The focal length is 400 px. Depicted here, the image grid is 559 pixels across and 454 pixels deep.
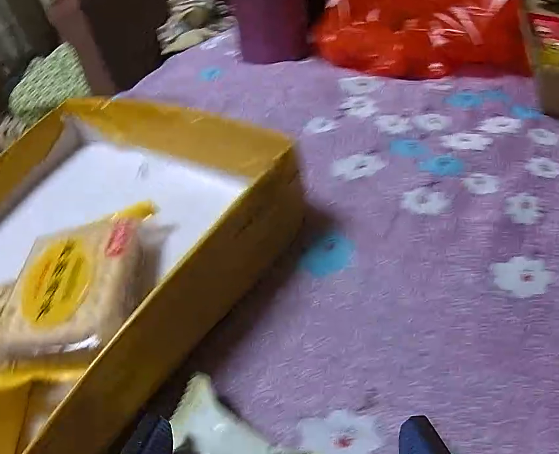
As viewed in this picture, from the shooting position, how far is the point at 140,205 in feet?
0.650

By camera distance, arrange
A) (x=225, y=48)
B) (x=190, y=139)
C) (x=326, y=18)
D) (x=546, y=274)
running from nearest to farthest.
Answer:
(x=546, y=274)
(x=190, y=139)
(x=326, y=18)
(x=225, y=48)

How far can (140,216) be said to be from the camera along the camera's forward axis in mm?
194

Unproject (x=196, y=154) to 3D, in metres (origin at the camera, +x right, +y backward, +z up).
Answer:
(-0.046, -0.224, 0.042)

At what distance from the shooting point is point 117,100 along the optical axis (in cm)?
24.4

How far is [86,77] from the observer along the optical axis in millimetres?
1217

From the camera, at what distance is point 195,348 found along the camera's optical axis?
155 mm

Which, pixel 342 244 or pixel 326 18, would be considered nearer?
pixel 342 244

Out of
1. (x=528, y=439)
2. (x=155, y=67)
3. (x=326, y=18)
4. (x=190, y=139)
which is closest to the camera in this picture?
(x=528, y=439)

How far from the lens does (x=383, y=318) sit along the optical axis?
5.78 inches

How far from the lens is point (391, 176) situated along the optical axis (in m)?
0.201

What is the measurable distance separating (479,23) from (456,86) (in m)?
0.059

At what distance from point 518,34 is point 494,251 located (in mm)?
196

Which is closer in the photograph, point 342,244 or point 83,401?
point 83,401

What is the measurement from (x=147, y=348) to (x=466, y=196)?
0.157 m

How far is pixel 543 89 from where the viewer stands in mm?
198

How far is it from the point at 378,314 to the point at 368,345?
14mm

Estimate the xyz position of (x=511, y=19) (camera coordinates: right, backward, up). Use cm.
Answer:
(16.4, -23.1, 16.3)

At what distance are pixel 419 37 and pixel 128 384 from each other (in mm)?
288

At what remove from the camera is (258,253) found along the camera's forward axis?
0.165 m

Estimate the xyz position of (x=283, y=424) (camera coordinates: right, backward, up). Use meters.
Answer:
(0.001, -0.126, -0.067)

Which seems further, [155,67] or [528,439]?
[155,67]
